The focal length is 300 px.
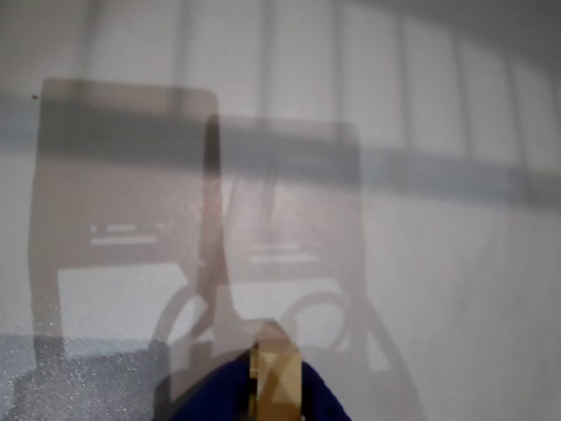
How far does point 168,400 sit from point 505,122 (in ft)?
0.50

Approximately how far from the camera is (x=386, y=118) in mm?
107

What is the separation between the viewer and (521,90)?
12.8cm

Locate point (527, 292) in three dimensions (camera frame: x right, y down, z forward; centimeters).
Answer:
(9.1, 2.9, 11.1)

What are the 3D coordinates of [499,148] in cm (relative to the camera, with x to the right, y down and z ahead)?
(8.6, -2.6, 11.9)

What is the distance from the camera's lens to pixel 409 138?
0.11 meters

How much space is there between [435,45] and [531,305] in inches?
4.17

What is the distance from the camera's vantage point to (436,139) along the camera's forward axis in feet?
0.36

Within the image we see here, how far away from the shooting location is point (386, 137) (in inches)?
4.19

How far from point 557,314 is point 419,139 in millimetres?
84

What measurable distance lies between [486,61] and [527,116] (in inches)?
1.12

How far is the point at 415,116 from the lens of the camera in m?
0.11

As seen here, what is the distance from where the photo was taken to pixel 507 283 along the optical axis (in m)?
0.11

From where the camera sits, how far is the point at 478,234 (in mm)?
110

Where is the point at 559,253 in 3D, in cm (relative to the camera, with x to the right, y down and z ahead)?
(11.0, 1.5, 11.7)

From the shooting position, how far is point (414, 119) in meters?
0.11
